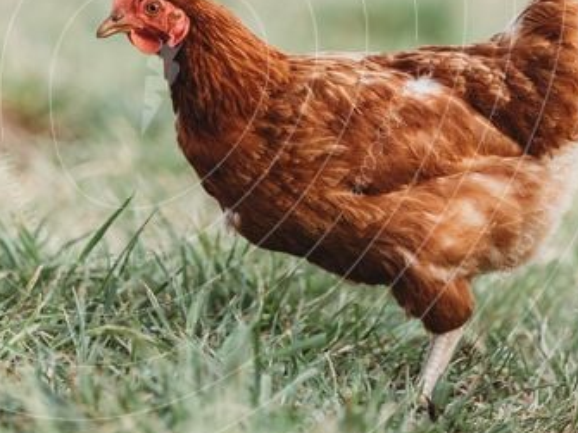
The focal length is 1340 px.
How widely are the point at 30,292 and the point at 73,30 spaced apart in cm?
203

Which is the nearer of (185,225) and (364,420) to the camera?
(364,420)

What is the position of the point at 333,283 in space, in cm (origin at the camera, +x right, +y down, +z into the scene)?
(8, 12, 241)

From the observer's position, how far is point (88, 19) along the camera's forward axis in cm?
434

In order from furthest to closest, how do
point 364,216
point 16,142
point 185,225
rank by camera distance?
1. point 16,142
2. point 185,225
3. point 364,216

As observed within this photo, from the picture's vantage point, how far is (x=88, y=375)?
2036mm

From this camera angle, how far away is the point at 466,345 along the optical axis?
94.2 inches

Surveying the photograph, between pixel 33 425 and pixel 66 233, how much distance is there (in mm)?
700

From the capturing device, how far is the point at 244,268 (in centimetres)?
237

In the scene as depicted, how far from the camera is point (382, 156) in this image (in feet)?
6.60

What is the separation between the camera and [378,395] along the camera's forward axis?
211cm

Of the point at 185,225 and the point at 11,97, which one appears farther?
the point at 11,97

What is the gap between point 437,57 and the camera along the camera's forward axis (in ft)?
6.96

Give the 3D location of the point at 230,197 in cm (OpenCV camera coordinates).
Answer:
(-9, -3, 200)

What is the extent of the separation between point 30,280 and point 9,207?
484mm

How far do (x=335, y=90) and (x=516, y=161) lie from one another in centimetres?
32

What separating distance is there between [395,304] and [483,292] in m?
0.23

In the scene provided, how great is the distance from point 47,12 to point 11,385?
8.41ft

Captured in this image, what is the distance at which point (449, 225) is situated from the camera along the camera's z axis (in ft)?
6.71

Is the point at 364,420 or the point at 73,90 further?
the point at 73,90

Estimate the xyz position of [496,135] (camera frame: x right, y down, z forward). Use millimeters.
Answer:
(321, -127, 2121)

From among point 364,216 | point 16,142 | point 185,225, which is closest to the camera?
point 364,216

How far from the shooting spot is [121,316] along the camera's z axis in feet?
7.18
